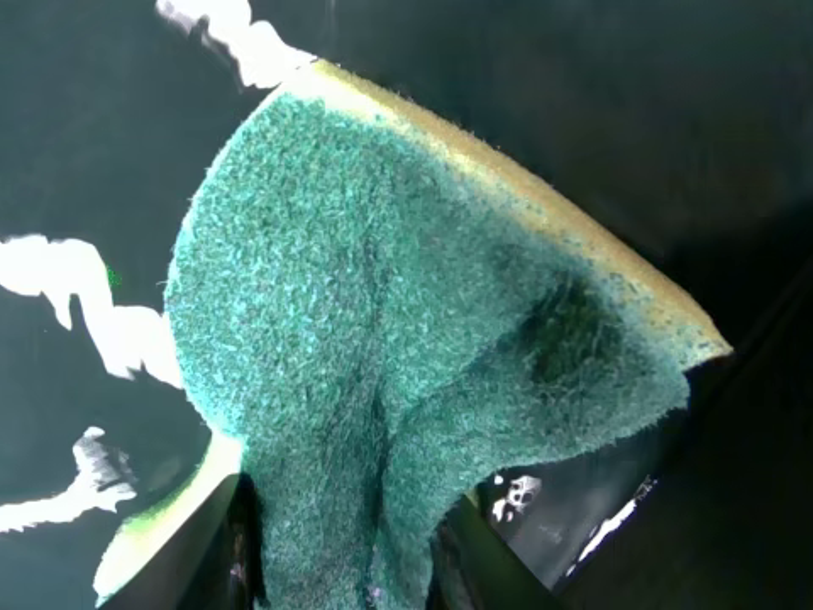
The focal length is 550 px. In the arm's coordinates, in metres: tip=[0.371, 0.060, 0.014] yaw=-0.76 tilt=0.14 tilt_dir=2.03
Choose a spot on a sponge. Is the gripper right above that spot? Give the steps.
Sponge: pixel (431, 338)
Where the gripper would land: (333, 500)
Gap right in the picture ≈ 0.014 m
Gap up in the picture ≈ 0.037 m
Picture right, in the arm's axes = (cos(yaw), sin(yaw)) = (cos(-0.76), sin(-0.76)) = (0.725, -0.689)
Picture up, in the arm's axes = (-sin(yaw), cos(yaw)) = (0.689, 0.725)
Move = gap right × picture right + gap up × picture up = 0.014 × (0.725, -0.689) + 0.037 × (0.689, 0.725) = (0.036, 0.017) m
Goal = tip + move = (0.371, 0.060) + (0.036, 0.017) = (0.407, 0.077) m
Distance to move = √(0.036² + 0.017²) = 0.040 m
Lined up (within 0.02 m)? 0.040 ≥ 0.02, so no
